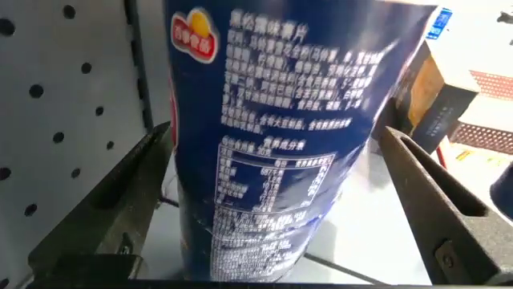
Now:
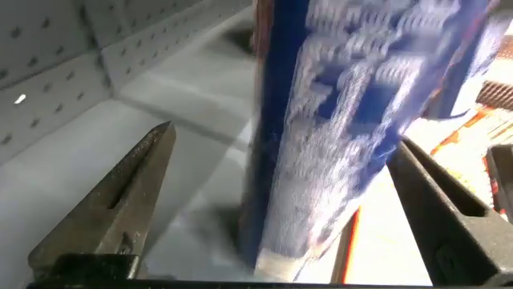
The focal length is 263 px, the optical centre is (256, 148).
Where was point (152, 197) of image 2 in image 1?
on the gripper
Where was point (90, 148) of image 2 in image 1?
out of view
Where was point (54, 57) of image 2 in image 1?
hidden
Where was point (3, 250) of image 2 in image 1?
out of view
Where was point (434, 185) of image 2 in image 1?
on the gripper
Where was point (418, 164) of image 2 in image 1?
on the gripper
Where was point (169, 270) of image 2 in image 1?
out of view
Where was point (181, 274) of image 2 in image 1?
out of view
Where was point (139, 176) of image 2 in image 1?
on the gripper
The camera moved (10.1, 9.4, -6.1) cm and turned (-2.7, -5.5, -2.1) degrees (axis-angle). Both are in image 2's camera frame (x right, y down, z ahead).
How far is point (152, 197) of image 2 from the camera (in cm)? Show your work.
In image 1: it moves with the camera, so can't triangulate
Depth ~ 9.8 cm
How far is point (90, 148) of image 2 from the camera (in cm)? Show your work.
In image 1: out of view, so can't triangulate
Depth ~ 22.3 cm
